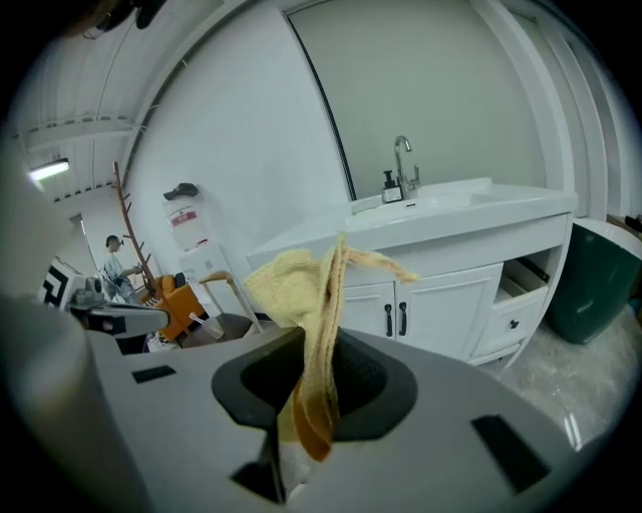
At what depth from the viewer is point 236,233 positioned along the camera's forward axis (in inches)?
40.57

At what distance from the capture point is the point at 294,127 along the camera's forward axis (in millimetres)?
655

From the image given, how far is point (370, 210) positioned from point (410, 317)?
0.44 m

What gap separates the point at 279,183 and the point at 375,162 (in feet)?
1.81

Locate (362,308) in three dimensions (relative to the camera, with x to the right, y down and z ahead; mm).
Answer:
(110, 144, 379)

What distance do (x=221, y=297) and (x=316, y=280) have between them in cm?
140.9

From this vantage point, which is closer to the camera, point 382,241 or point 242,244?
point 382,241

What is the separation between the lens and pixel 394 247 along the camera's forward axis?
0.29m

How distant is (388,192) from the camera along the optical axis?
0.59 meters

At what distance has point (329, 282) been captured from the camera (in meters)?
0.10

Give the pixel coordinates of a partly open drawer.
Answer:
(517, 294)

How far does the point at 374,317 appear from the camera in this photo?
38.1cm

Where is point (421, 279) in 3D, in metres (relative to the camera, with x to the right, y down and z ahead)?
(0.228, 0.057, 0.303)

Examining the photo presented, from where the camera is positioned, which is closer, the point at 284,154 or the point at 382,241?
the point at 382,241

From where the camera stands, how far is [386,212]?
537 millimetres

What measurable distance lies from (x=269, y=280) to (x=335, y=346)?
0.208 feet

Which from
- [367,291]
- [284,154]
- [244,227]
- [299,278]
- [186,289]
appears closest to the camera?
[299,278]

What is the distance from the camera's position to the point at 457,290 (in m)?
0.29
